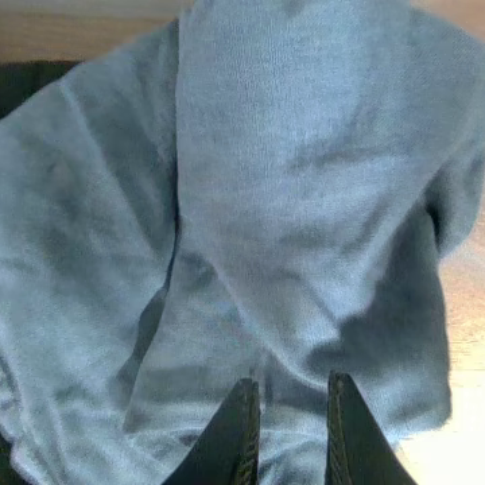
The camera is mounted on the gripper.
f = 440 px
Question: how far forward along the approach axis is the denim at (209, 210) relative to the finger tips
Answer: 0.049m

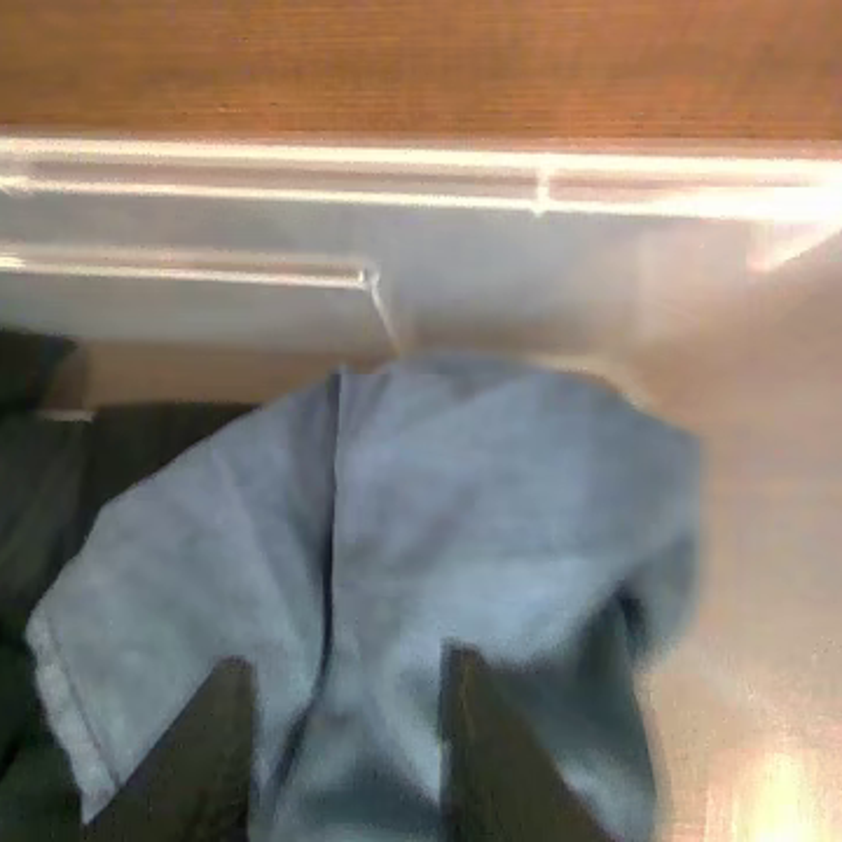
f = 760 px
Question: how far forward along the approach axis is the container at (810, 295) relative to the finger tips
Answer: 0.160m

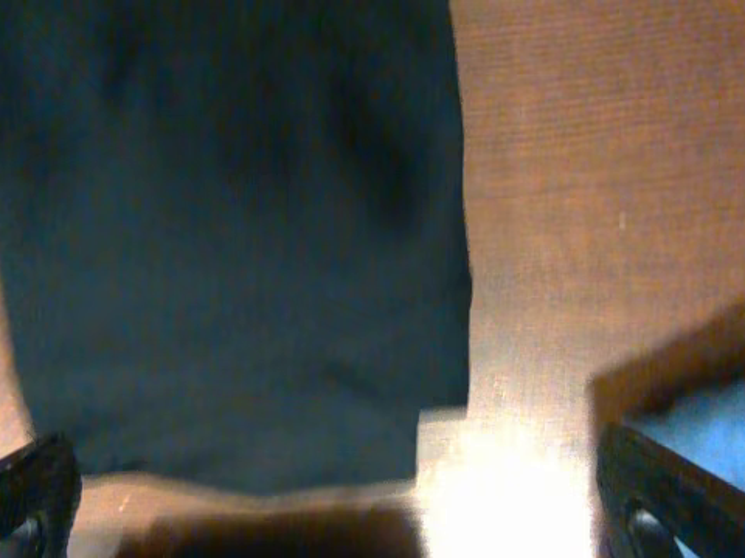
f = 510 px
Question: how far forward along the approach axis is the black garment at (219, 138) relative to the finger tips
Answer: 0.105m

